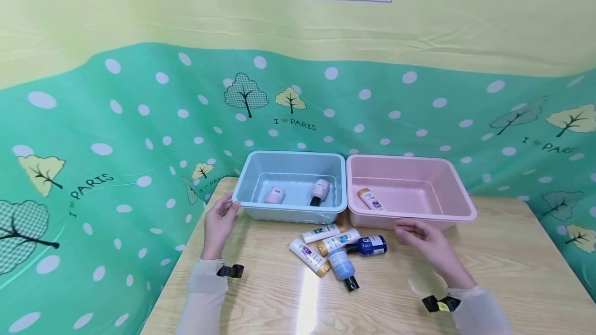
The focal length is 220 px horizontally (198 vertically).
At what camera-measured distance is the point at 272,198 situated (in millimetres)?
665

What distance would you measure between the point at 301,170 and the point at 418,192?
15.27 inches

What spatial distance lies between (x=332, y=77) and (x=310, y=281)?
525 millimetres

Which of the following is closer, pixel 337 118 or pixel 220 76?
pixel 220 76

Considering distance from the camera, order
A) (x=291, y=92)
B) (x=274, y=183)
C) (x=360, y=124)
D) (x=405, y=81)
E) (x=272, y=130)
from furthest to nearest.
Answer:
(x=274, y=183) > (x=272, y=130) > (x=360, y=124) > (x=291, y=92) > (x=405, y=81)

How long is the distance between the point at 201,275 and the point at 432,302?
448mm

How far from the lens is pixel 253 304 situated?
0.511m

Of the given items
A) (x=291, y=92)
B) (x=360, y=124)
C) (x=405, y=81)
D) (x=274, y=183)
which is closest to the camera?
(x=405, y=81)

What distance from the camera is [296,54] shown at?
424mm

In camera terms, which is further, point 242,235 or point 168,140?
point 242,235

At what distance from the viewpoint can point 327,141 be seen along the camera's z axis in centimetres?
60.1

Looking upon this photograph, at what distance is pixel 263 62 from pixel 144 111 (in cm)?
28.4

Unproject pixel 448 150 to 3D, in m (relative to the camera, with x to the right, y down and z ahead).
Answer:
(0.400, -0.053, 0.589)

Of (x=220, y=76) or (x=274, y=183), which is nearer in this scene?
(x=220, y=76)

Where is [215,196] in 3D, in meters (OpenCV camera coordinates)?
(-0.299, 0.111, 0.752)

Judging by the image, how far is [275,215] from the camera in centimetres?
62.1

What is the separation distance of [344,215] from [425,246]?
27.2 cm

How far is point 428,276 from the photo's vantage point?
54.3 cm

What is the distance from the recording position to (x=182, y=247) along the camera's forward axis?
0.601m

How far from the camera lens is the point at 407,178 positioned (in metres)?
0.702

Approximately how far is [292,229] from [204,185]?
1.188ft

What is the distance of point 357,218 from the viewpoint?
0.593m

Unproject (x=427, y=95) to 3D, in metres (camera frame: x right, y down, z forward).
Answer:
(0.266, -0.169, 0.457)
